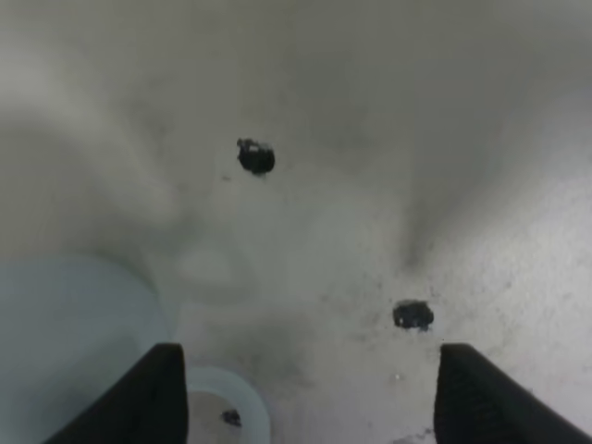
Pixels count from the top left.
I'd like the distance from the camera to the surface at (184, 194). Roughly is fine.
155 mm
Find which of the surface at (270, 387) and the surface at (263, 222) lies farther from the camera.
the surface at (270, 387)
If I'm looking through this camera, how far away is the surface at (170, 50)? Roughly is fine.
139 mm
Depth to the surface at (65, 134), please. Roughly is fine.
155 mm
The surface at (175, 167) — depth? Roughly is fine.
152 mm
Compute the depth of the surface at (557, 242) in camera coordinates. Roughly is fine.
137 mm
